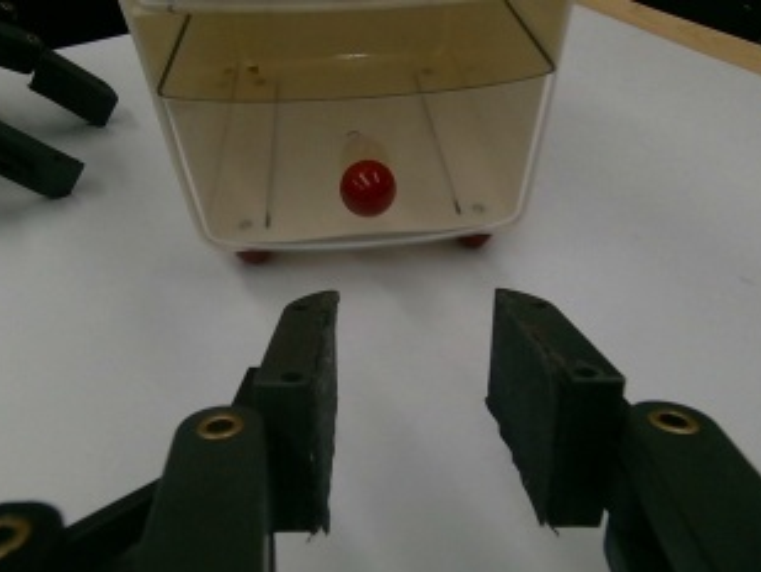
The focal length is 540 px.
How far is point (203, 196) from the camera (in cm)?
18.9
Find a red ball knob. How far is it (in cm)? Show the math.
Pixel: (365, 186)
Endpoints: (341, 188), (395, 188)
Apparent span = 395 - 341 = 54 px
Physical span ≈ 1.8 cm
Distance from the camera = focal length × physical span / apparent span = 540 × 1.8 / 54 = 18.0 cm
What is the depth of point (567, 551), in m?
0.144
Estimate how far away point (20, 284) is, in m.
0.218
